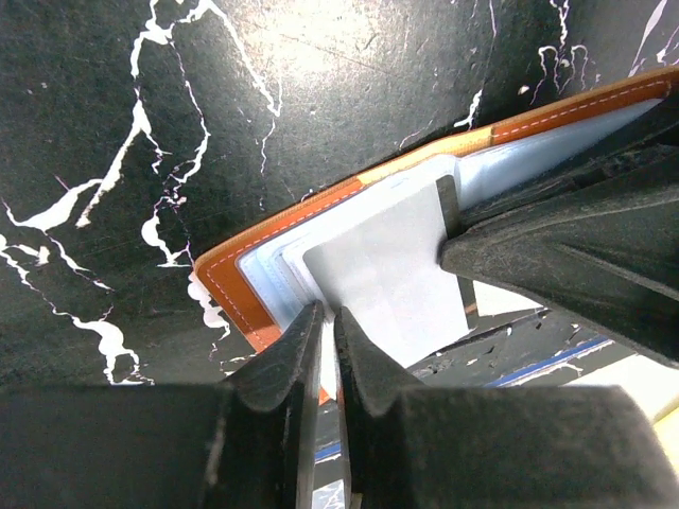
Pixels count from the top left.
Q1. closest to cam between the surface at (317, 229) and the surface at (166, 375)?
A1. Going with the surface at (317, 229).

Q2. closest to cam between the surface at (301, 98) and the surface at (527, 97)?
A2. Going with the surface at (301, 98).

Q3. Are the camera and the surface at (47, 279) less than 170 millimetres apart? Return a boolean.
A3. True

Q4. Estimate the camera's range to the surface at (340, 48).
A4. 101 millimetres, roughly.

